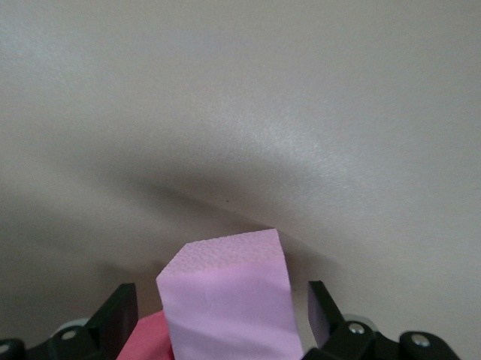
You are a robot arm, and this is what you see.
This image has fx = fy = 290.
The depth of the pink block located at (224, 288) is 0.13 m.
